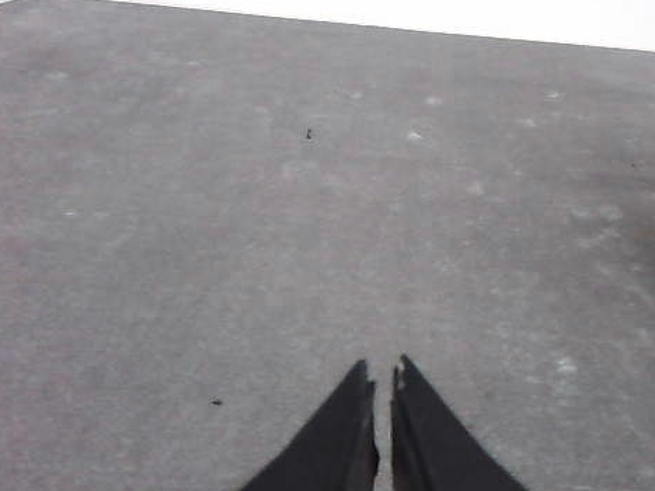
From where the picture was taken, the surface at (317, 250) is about 13.5 inches away.
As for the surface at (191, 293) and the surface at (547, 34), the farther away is the surface at (547, 34).
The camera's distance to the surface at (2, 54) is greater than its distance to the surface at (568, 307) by 9.7 inches.
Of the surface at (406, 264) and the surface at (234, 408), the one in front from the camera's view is the surface at (234, 408).
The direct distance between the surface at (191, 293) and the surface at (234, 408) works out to 2.9 inches.
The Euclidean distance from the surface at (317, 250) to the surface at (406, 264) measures 1.9 inches.
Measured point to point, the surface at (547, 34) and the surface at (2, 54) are 20.8 inches apart.
